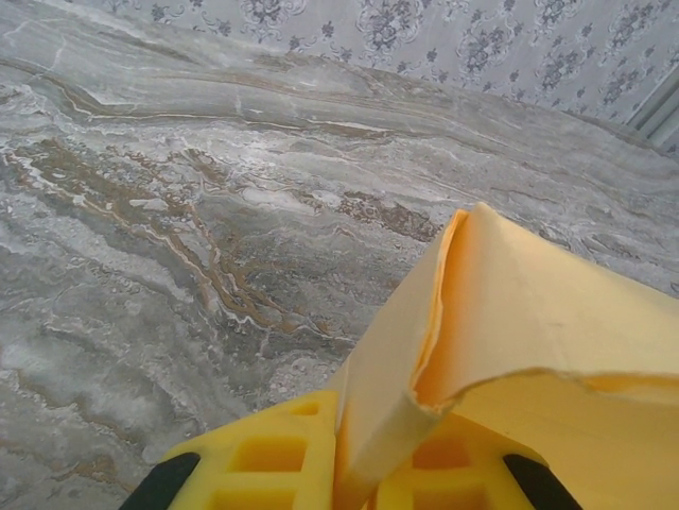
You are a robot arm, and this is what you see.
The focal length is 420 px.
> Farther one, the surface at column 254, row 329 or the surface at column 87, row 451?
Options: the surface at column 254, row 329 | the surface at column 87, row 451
the surface at column 254, row 329
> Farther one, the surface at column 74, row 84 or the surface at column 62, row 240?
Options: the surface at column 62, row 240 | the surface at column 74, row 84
the surface at column 74, row 84
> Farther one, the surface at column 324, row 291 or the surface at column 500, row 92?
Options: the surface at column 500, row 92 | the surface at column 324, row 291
the surface at column 500, row 92
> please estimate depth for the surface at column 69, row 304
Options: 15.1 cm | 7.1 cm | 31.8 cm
15.1 cm
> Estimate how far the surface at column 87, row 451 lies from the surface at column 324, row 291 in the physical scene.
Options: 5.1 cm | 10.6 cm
10.6 cm
